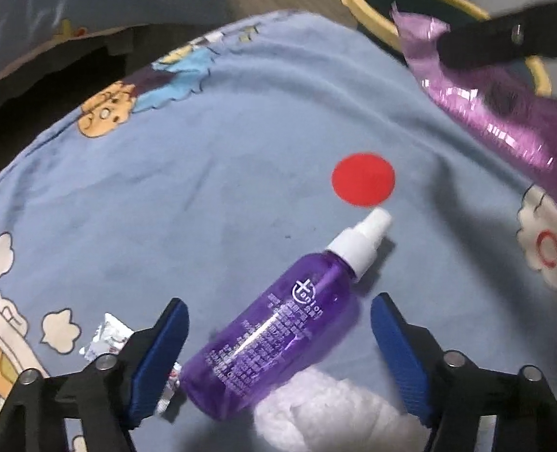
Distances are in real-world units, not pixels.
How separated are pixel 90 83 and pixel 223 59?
570 millimetres

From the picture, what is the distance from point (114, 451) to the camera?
41 mm

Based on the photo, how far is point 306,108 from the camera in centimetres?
19.4

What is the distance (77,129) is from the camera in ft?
0.621

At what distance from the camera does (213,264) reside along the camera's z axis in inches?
6.10

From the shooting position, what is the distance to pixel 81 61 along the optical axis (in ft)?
1.926

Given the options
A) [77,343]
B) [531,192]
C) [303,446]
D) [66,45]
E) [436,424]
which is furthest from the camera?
[66,45]

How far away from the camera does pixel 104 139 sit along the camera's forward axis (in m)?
0.188

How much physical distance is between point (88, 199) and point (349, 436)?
0.649ft

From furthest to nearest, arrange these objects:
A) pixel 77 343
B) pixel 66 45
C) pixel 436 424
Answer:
1. pixel 66 45
2. pixel 77 343
3. pixel 436 424

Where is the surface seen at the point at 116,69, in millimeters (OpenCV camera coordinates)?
(-393, -379, 567)

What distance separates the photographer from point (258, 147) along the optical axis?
0.604 ft

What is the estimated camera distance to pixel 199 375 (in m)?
0.106

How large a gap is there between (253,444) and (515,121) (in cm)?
18.5

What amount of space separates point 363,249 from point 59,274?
0.179 meters

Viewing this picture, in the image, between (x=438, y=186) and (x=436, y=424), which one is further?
(x=438, y=186)

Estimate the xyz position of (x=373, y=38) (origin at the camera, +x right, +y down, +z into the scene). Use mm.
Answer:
(87, -172, 222)

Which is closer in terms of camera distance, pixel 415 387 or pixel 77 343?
pixel 415 387

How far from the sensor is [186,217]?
0.165 meters

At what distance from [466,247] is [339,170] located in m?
0.092

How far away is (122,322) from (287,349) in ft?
0.303

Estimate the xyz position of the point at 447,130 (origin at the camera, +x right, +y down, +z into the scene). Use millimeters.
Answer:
(122, -69, 183)

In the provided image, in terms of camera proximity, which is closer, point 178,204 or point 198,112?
point 178,204
